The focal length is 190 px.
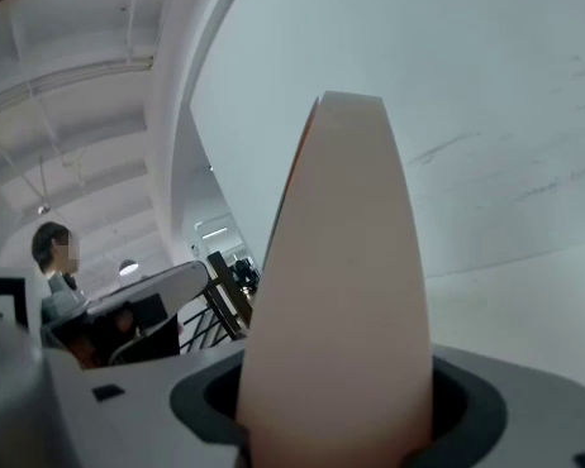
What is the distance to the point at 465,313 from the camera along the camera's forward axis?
10.88 inches

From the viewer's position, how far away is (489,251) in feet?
0.924

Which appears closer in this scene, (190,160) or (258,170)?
(258,170)

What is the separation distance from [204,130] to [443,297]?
4.606 ft

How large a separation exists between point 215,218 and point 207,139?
14.474 feet

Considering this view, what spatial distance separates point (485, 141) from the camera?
0.232 metres

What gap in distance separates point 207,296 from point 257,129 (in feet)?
6.137

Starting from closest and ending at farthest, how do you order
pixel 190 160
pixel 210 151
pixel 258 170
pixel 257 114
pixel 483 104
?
1. pixel 483 104
2. pixel 257 114
3. pixel 258 170
4. pixel 210 151
5. pixel 190 160

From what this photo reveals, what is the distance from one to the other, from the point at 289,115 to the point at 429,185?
1.566 ft

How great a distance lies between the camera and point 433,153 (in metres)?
0.319

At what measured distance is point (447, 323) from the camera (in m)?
0.299

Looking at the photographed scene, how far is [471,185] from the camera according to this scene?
0.280 metres

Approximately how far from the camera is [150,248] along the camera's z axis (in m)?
5.490

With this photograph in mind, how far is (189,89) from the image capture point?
1.055 meters

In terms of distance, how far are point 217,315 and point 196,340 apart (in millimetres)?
1564

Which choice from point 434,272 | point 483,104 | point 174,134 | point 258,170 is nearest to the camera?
point 483,104

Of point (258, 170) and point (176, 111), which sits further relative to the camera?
point (176, 111)

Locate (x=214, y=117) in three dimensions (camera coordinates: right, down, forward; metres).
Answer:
(-0.436, -0.626, 0.945)

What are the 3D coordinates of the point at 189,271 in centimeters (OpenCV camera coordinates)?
(-8.0, 2.8, 14.1)

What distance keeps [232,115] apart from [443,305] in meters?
1.067

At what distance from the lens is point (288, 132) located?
60.5cm

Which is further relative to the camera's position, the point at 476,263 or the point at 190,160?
the point at 190,160

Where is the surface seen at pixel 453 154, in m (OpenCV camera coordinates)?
(0.318, -0.169, 0.289)
